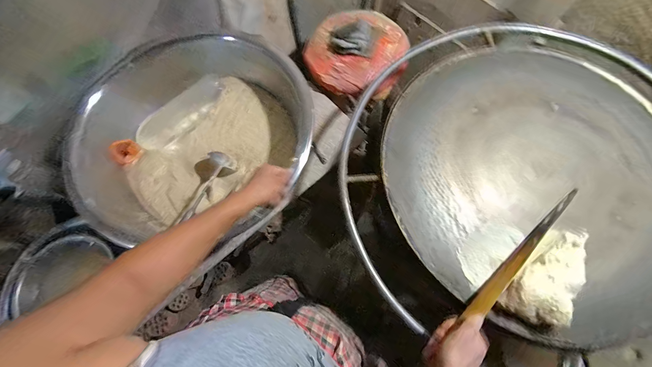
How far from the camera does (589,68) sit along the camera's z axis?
26.14 inches

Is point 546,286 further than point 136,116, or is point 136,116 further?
point 136,116

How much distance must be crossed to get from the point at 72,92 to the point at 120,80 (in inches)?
6.46

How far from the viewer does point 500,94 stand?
63.0cm

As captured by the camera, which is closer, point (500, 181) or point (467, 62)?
point (500, 181)

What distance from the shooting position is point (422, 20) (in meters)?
1.117

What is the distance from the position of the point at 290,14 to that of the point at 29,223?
978 mm

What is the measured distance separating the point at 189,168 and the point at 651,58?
4.147 ft

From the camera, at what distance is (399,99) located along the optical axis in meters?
0.637

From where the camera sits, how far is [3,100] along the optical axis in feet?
2.153

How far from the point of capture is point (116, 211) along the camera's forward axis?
2.610 feet

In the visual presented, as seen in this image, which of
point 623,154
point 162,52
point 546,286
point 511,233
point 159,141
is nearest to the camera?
point 546,286

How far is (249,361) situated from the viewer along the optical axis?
0.230 m

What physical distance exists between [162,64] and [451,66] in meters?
0.770

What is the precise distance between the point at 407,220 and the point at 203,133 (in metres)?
0.637

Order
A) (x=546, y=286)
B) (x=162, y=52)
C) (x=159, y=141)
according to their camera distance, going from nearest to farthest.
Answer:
(x=546, y=286)
(x=162, y=52)
(x=159, y=141)

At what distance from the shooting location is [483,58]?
0.676 meters

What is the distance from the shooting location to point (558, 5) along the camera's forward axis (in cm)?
74.8

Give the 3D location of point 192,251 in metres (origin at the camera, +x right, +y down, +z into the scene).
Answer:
(-0.203, 0.103, 0.416)

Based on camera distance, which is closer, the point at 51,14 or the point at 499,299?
the point at 499,299

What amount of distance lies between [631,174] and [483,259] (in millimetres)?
377

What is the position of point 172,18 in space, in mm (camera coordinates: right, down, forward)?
(-415, -445, 741)

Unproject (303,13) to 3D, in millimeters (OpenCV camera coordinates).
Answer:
(-83, -624, 1010)
